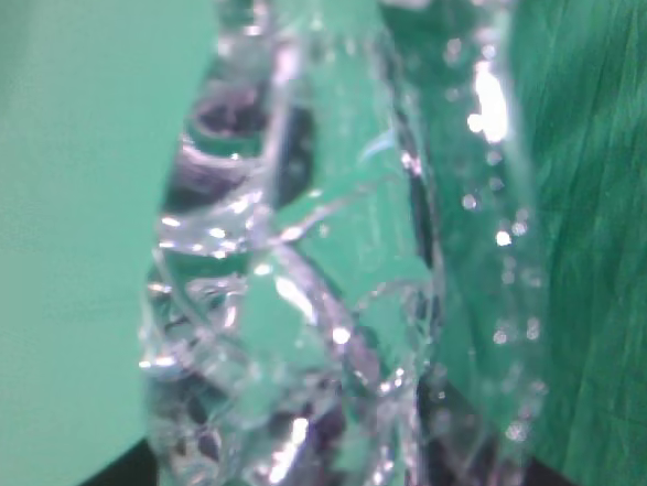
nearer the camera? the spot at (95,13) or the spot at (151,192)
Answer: the spot at (95,13)
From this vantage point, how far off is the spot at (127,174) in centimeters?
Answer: 24.4 centimeters
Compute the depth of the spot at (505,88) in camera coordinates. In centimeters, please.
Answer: 38.2 centimeters
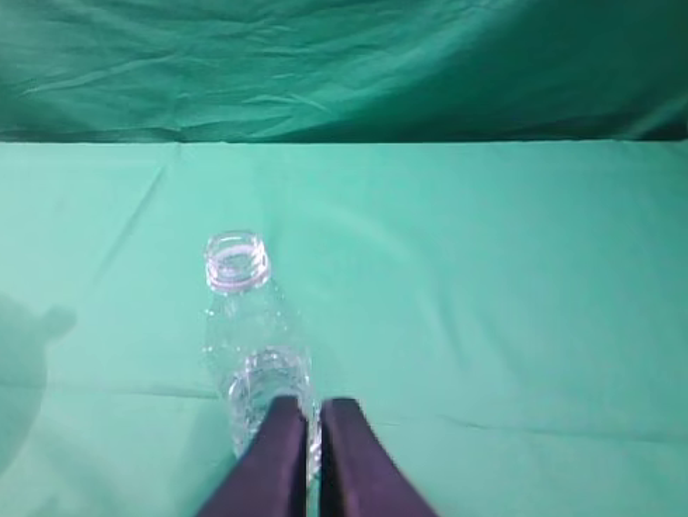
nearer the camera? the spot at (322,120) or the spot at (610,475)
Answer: the spot at (610,475)
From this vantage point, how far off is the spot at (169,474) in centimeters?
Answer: 44.4 centimeters
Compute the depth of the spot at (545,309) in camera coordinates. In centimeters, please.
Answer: 51.4 centimeters
